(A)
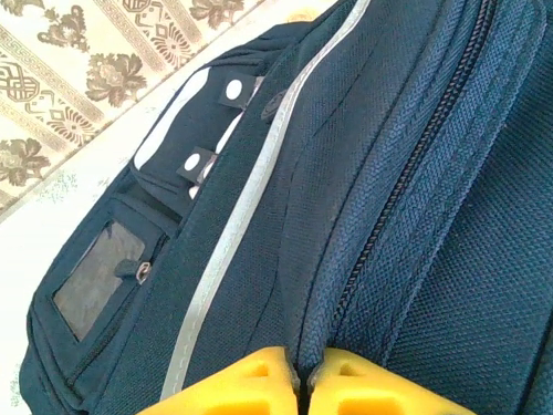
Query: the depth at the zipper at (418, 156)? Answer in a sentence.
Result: The camera's distance to the zipper at (418, 156) comes out to 9.2 cm.
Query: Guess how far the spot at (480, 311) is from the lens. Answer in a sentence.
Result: From where the picture was taken, the spot at (480, 311) is about 8.7 cm away.
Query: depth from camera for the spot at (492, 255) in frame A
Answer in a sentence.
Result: Along the camera's viewing axis, the spot at (492, 255) in frame A is 9.0 cm out.
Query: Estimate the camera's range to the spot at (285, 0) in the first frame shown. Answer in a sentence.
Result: The spot at (285, 0) in the first frame shown appears at a camera distance of 46.9 cm.
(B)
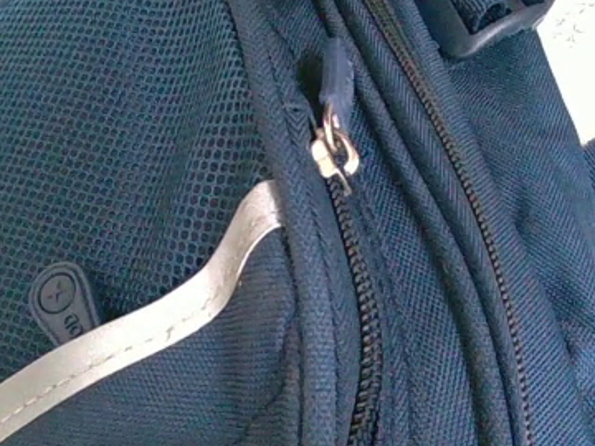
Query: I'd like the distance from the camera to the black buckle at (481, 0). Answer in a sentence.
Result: The camera's distance to the black buckle at (481, 0) comes out to 16.9 cm.
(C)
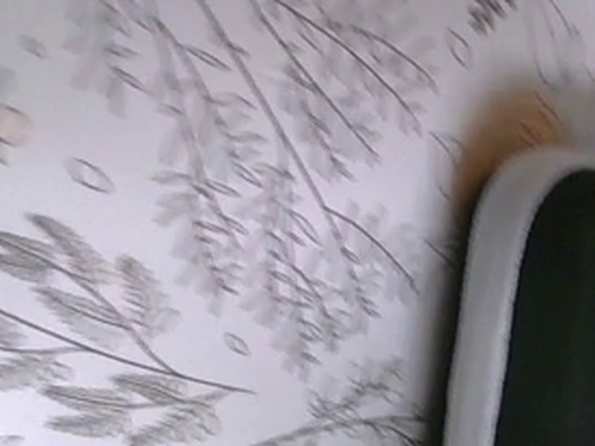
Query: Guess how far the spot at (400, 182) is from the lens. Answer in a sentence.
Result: The estimated depth of the spot at (400, 182) from the camera is 19.2 cm.
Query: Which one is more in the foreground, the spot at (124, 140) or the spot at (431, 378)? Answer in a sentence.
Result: Of the two, the spot at (124, 140) and the spot at (431, 378), the one nearest the camera is the spot at (124, 140).
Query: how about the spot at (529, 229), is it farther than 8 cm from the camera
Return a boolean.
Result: True
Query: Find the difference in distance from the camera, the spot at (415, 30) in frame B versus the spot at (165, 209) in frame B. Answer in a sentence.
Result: The extra depth of the spot at (415, 30) in frame B over the spot at (165, 209) in frame B is 2.5 cm.
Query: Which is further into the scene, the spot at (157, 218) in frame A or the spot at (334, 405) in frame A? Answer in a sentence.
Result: Between the spot at (334, 405) in frame A and the spot at (157, 218) in frame A, the one that lies farther from the camera is the spot at (157, 218) in frame A.
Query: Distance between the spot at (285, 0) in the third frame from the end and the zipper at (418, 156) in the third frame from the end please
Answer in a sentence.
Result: In the real scene, the spot at (285, 0) in the third frame from the end and the zipper at (418, 156) in the third frame from the end are separated by 43.3 cm, point to point.
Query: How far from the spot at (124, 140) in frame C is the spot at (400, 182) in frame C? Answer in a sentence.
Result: A string stretched from the spot at (400, 182) in frame C to the spot at (124, 140) in frame C would measure 6.5 cm.
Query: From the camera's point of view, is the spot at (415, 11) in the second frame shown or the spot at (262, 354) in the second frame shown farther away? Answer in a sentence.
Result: Out of the spot at (262, 354) in the second frame shown and the spot at (415, 11) in the second frame shown, the one further from the camera is the spot at (415, 11) in the second frame shown.
